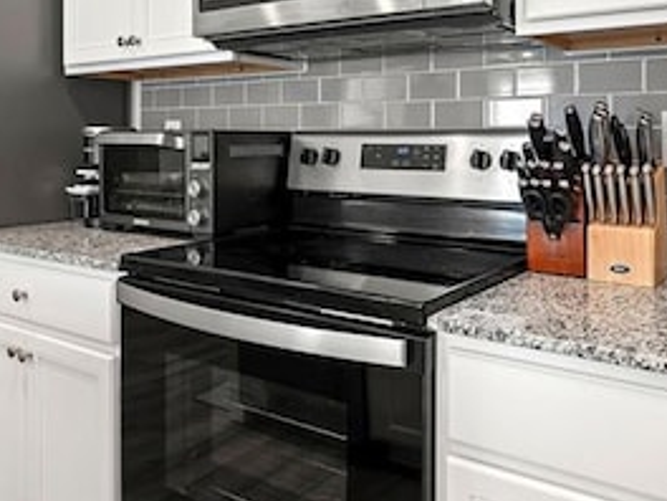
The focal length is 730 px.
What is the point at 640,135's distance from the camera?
55.4 inches

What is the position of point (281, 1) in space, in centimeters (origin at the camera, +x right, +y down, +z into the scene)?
(-12, -57, 161)

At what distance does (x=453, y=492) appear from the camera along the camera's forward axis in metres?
1.25

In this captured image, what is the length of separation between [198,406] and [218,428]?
2.6 inches

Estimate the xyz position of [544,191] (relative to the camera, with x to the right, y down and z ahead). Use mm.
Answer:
(423, -122, 1423)

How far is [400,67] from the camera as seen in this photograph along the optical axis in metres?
1.95

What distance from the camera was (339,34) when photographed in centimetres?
166

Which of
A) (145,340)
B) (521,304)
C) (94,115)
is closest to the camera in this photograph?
(521,304)

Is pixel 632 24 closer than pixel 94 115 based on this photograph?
Yes

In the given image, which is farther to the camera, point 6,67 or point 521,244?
point 6,67

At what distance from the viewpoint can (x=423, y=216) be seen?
1.83 metres

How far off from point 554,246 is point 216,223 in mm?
875

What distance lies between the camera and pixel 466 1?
4.38 feet

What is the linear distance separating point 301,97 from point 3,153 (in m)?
0.95

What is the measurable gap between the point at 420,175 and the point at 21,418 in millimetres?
1219

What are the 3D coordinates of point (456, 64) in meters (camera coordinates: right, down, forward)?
(0.32, -0.49, 1.84)

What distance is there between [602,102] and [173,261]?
3.33ft

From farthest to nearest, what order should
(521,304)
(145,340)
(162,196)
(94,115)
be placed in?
1. (94,115)
2. (162,196)
3. (145,340)
4. (521,304)

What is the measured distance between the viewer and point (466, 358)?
1.20m

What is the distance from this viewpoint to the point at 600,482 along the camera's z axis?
1.09m

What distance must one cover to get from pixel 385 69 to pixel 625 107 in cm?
68

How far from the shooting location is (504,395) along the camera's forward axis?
117cm
